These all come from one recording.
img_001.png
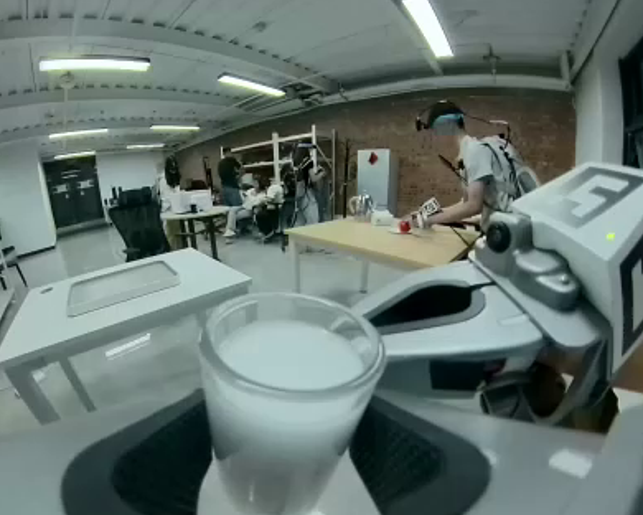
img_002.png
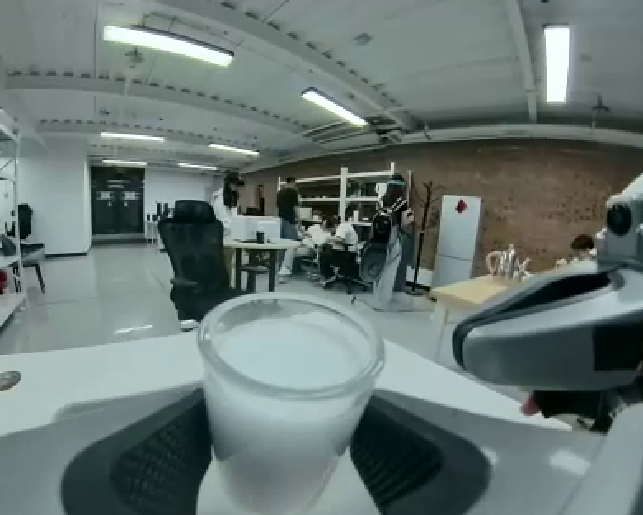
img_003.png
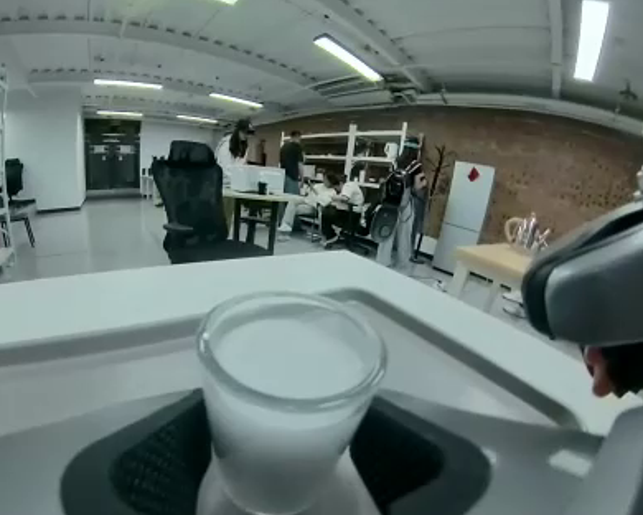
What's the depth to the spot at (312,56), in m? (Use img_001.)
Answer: 2.94
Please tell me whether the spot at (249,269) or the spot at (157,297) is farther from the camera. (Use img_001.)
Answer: spot at (249,269)
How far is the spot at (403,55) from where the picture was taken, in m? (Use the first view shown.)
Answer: 2.82
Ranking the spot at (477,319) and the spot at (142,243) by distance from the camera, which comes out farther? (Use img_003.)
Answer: spot at (142,243)
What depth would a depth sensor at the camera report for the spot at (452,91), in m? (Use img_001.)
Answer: 3.14
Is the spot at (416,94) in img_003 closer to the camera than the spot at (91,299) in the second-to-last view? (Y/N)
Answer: N
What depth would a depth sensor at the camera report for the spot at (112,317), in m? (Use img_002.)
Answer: 1.92
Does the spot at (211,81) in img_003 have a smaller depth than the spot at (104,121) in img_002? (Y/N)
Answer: N
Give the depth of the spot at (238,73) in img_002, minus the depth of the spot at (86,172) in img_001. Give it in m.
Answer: -1.83
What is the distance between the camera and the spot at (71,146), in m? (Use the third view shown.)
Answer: 3.32
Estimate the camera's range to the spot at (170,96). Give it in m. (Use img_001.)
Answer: 3.33
